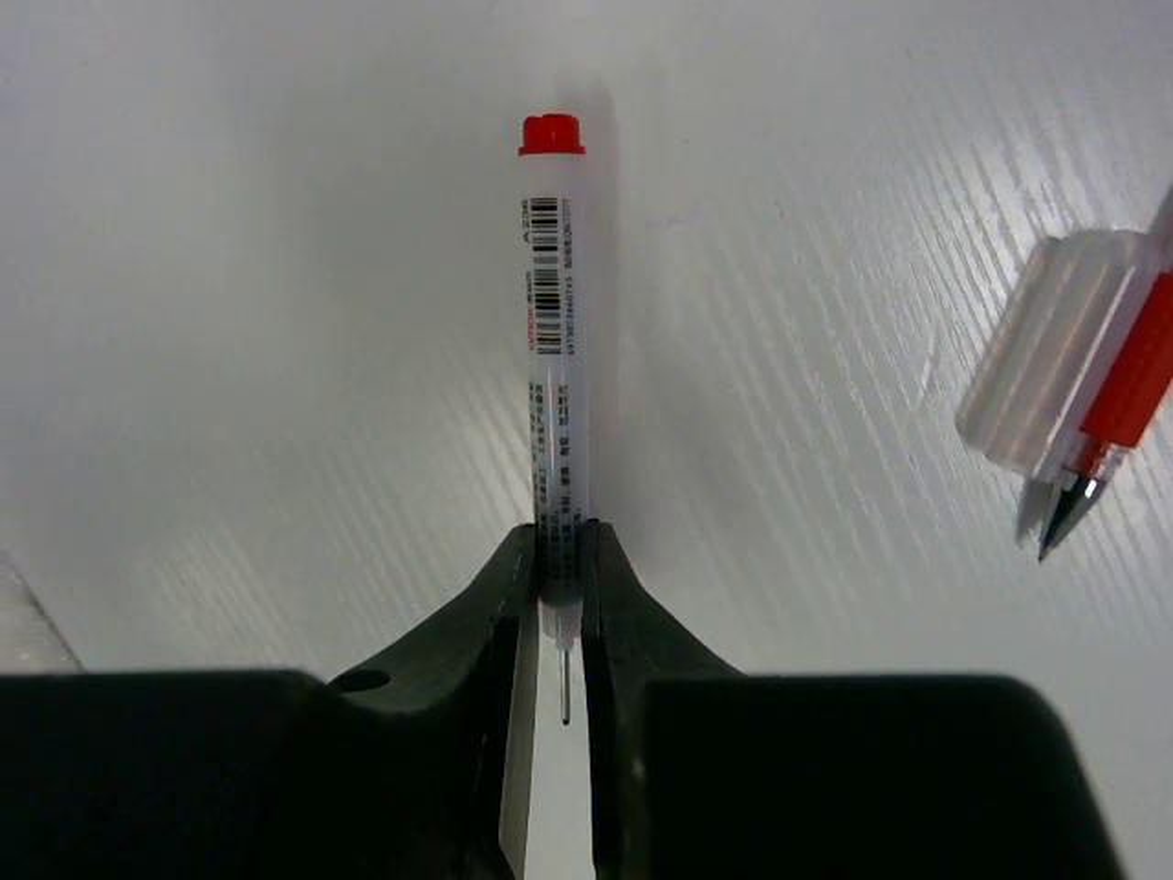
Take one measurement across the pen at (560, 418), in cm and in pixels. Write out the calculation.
Real size ≈ 1.0 cm
Opposite edges: (530, 419), (585, 418)
Size in the image = √((585 - 530)² + (419 - 418)²) = 55 px
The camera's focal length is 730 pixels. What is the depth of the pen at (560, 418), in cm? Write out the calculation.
Depth = focal length · real size / size in the image = 730 · 1.0 / 55 = 13.3 cm
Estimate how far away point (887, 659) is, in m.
0.153
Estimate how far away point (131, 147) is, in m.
0.153
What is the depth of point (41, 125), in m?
0.155
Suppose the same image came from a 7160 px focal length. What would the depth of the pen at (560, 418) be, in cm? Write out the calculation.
Depth = focal length · real size / size in the image = 7160 · 1.0 / 55 = 130.2 cm
